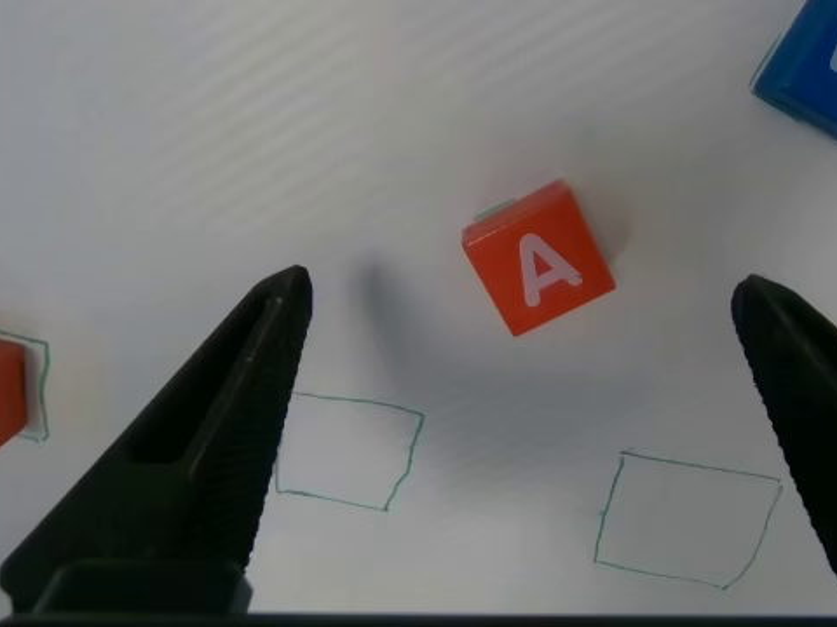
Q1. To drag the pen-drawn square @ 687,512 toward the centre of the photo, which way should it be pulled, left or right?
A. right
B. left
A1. B.

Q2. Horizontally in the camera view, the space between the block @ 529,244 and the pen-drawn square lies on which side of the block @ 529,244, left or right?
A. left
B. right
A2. B.

